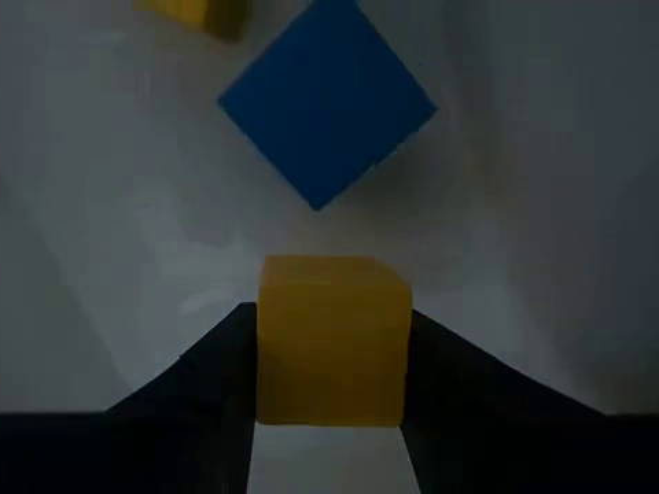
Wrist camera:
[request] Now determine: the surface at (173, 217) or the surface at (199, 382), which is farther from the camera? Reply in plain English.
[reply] I think the surface at (173, 217).
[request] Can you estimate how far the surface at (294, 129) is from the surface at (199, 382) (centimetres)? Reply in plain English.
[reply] 5.1 centimeters or so.
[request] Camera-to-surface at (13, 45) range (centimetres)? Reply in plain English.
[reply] About 11.3 centimeters from the camera.
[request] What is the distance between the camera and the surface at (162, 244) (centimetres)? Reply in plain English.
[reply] 13.2 centimeters or so.
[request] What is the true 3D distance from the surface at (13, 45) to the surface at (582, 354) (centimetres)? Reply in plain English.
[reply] ~18.8 centimeters
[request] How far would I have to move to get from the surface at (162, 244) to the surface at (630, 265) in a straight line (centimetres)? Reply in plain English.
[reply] The distance is about 13.6 centimeters.
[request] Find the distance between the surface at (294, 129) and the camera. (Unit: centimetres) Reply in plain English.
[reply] That's 8.9 centimeters.
